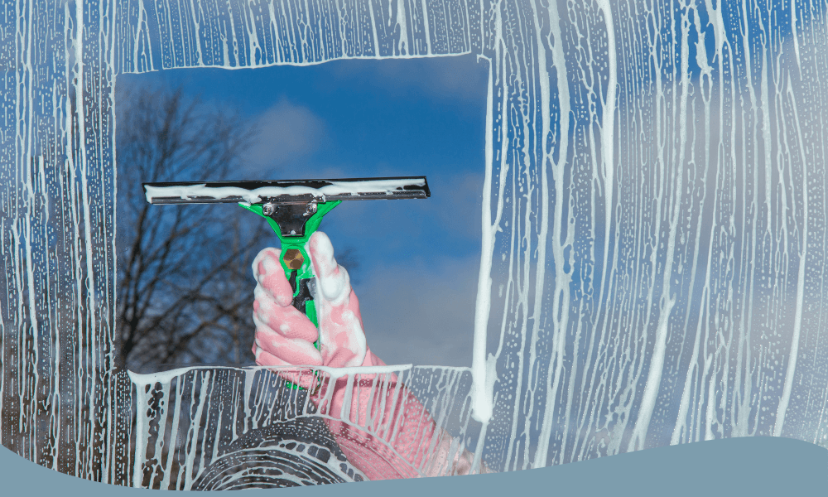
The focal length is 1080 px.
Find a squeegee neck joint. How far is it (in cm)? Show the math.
Pixel: (291, 214)
Opposite edges: (263, 214), (315, 212)
Size in pixels = √((315 - 263)² + (214 - 212)²) = 52 px
Physical size ≈ 5.1 cm
Depth = focal length × physical size / size in pixels = 1080 × 5.1 / 52 = 105.9 cm
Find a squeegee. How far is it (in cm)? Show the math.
Pixel: (290, 214)
Opposite edges: (148, 201), (426, 196)
Size in pixels = √((426 - 148)² + (201 - 196)²) = 278 px
Physical size ≈ 27.3 cm
Depth = focal length × physical size / size in pixels = 1080 × 27.3 / 278 = 106.1 cm
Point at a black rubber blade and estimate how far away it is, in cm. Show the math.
Pixel: (287, 191)
Opposite edges: (146, 194), (426, 186)
Size in pixels = √((426 - 146)² + (194 - 186)²) = 280 px
Physical size ≈ 27.6 cm
Depth = focal length × physical size / size in pixels = 1080 × 27.6 / 280 = 106.5 cm
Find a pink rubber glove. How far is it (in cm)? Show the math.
Pixel: (339, 353)
Opposite edges: (259, 253), (425, 474)
Size in pixels = √((425 - 259)² + (474 - 253)²) = 276 px
Physical size ≈ 27.5 cm
Depth = focal length × physical size / size in pixels = 1080 × 27.5 / 276 = 107.6 cm
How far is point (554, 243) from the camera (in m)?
1.094
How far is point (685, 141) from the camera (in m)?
1.092
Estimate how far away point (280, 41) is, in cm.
110.0
